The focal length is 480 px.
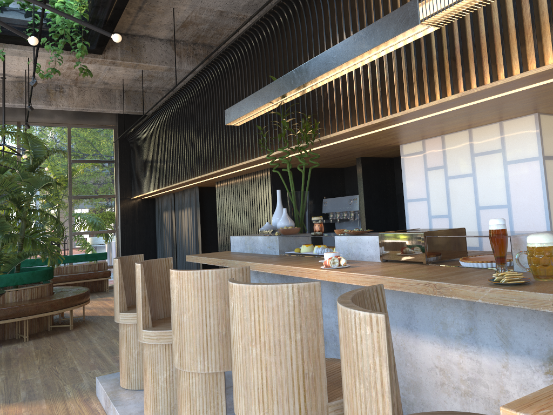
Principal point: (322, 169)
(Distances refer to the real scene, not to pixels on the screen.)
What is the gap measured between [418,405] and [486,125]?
245 centimetres

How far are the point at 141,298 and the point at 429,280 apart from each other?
74.5 inches

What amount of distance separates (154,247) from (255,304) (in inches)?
414

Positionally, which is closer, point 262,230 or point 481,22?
point 481,22

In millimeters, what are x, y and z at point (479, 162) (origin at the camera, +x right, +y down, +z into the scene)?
(1374, -54, 4194)

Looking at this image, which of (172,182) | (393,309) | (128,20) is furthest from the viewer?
(172,182)

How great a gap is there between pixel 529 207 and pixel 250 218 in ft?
13.6

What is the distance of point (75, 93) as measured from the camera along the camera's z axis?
404 inches

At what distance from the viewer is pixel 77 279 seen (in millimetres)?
10051

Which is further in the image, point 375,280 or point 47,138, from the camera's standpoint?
point 47,138

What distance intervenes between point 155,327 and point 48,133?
9.34 metres

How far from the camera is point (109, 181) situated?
11236 mm

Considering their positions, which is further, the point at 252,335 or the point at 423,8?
the point at 423,8

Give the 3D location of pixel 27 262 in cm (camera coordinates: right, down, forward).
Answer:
(-615, 195, 1002)

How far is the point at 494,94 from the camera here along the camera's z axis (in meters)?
3.01

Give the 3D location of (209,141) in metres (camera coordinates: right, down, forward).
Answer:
(-1.62, -0.40, 6.93)

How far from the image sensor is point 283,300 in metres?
1.63

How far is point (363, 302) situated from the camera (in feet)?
4.56

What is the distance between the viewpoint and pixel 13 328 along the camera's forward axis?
6.36 meters

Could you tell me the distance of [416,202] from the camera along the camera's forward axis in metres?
4.84

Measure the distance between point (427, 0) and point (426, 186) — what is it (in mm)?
2501

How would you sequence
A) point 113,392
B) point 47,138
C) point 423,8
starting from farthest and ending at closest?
point 47,138, point 113,392, point 423,8

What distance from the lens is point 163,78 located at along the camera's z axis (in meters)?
10.1
